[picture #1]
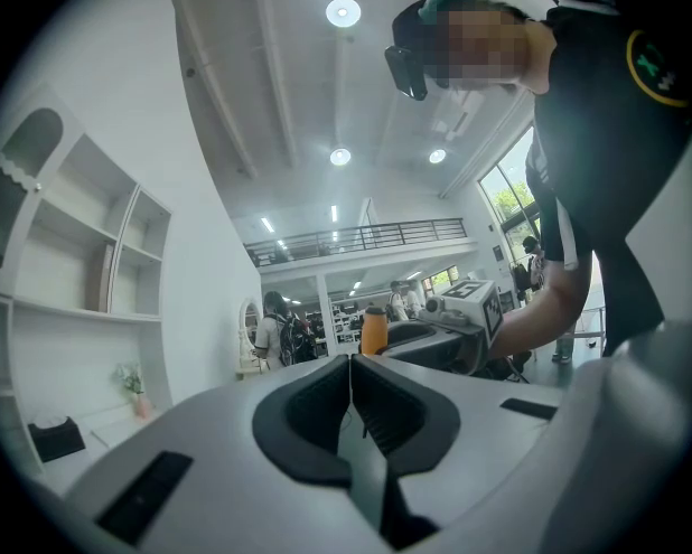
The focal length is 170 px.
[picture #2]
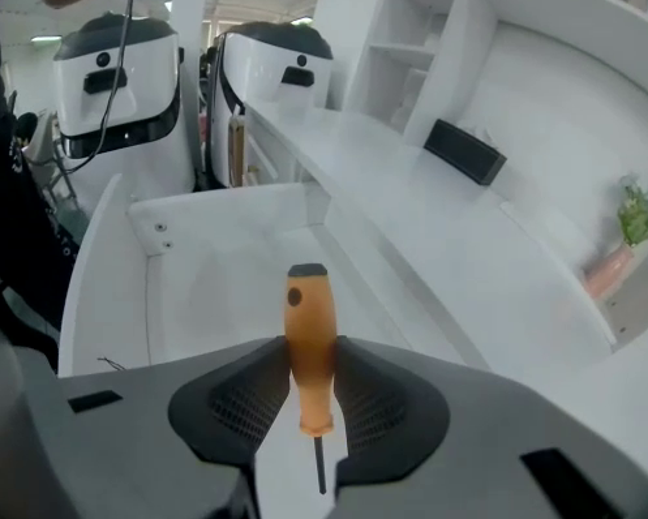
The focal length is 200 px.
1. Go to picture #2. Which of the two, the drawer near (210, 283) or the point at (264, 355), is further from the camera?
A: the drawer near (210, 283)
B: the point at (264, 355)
A
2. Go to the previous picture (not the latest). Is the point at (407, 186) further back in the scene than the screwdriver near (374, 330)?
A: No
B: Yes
B
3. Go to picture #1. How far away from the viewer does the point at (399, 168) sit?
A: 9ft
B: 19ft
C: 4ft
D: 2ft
B
